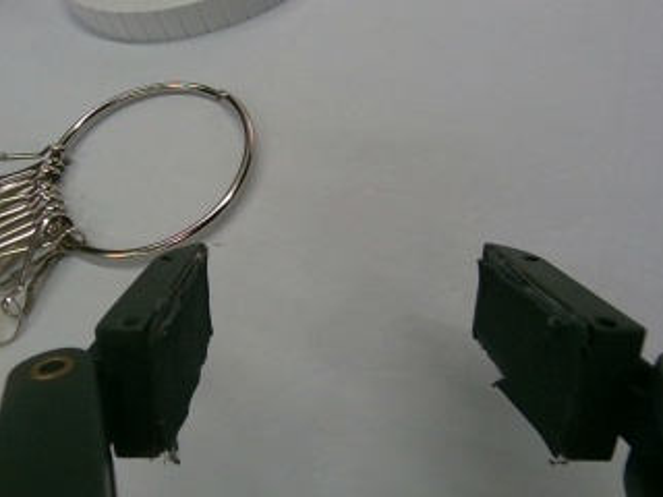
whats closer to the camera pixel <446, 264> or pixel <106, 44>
Pixel <446, 264>
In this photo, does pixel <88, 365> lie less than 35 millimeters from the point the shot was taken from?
No
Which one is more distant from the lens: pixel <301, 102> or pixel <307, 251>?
Pixel <301, 102>
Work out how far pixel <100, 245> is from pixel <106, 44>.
122 millimeters
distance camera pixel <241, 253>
148 millimeters
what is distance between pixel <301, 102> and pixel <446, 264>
89 millimeters
